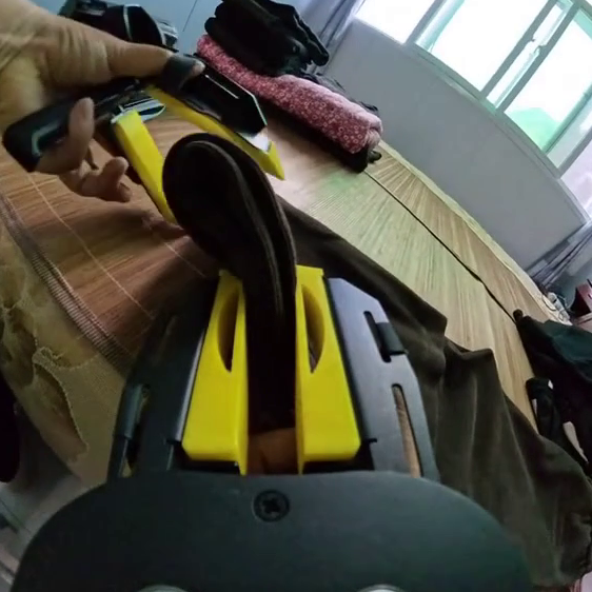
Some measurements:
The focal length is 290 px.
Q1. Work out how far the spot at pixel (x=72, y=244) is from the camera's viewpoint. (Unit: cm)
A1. 22.7 cm

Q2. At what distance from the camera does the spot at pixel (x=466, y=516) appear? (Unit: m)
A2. 0.043 m

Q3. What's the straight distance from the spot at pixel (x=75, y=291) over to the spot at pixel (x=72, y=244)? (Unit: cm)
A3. 5.4 cm

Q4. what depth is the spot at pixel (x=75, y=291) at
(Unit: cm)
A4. 20.7 cm

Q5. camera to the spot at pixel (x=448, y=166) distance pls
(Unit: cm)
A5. 216.7 cm

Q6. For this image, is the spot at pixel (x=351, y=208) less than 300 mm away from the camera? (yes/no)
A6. no

